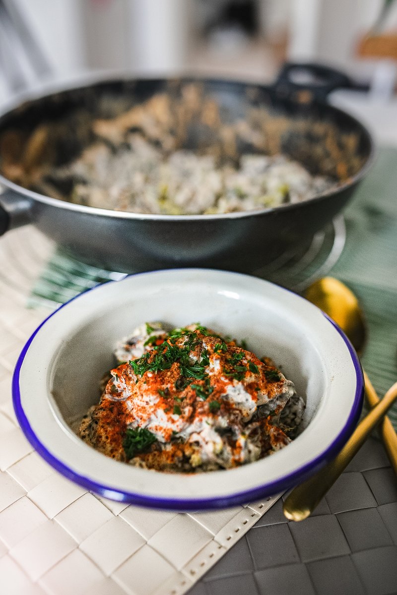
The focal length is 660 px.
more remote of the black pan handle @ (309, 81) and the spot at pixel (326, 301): the black pan handle @ (309, 81)
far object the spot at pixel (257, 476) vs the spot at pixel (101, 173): the spot at pixel (101, 173)
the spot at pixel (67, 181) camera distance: 61.6 cm
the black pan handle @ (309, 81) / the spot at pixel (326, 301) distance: 29.6 cm
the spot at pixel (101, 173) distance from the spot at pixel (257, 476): 41.5 cm
